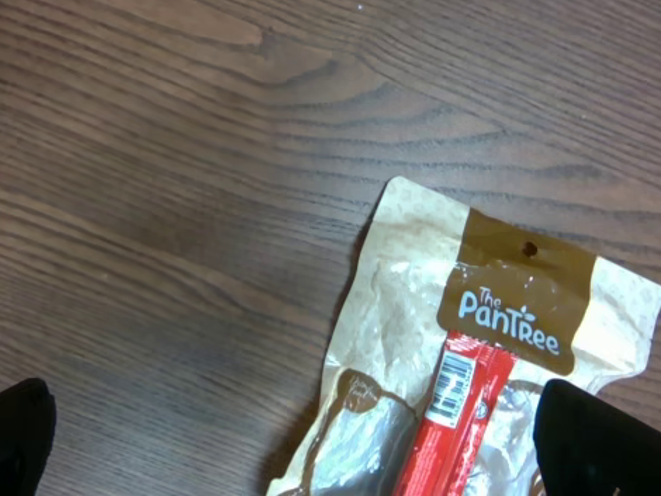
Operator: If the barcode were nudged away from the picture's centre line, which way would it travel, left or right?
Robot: right
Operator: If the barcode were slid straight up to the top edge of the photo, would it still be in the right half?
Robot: yes
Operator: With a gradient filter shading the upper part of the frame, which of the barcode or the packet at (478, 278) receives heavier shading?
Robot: the packet
